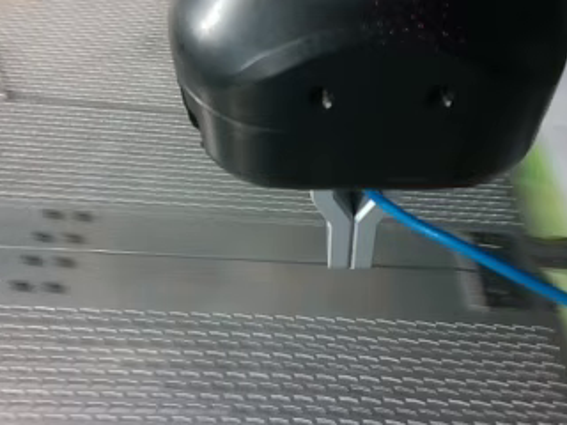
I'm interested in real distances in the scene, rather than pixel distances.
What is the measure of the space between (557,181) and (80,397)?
0.59 m

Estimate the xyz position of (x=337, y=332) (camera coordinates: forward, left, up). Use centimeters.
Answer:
(50.8, -5.2, -11.4)

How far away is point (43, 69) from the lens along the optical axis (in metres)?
0.75

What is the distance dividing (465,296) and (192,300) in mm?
276

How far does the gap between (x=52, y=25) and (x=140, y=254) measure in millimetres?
460

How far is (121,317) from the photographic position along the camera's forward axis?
1.652 ft

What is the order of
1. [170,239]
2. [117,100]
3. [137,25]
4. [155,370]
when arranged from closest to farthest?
[155,370] < [170,239] < [117,100] < [137,25]

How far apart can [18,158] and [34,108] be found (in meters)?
0.09

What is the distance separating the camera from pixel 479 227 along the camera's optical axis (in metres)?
0.61

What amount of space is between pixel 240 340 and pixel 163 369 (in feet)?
0.23

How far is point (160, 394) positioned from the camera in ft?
1.50

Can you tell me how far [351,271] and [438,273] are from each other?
93 mm

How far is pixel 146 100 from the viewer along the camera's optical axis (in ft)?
2.37

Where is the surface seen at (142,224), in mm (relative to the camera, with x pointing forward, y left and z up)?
(580, 149, -12)

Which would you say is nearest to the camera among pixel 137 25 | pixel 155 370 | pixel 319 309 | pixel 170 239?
pixel 155 370

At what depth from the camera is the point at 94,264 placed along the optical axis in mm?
541

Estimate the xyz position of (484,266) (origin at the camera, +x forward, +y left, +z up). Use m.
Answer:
(0.568, -0.216, -0.058)

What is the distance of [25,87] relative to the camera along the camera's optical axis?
0.72 m

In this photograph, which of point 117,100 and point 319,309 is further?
point 117,100

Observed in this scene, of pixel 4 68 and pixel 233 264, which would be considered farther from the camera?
pixel 4 68

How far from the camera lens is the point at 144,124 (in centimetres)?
68.7

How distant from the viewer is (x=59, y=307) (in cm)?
50.7
